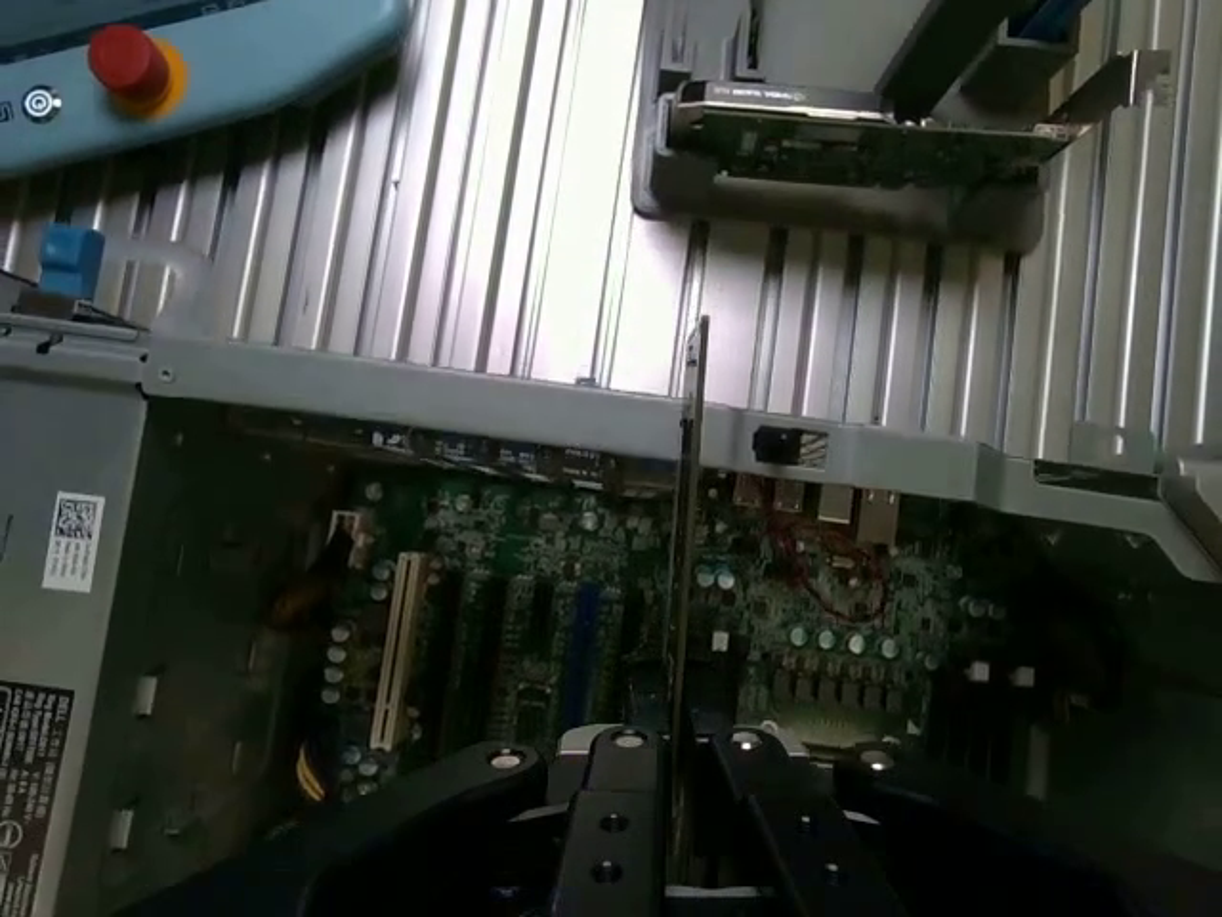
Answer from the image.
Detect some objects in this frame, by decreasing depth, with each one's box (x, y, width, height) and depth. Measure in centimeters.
black plastic holder: [632, 0, 441, 254]; 35.7 cm
blue emergency stop controller: [0, 0, 409, 178]; 34.4 cm
green computer motherboard: [311, 466, 693, 331]; 34.2 cm
blue plastic clip: [38, 224, 67, 78]; 20.7 cm

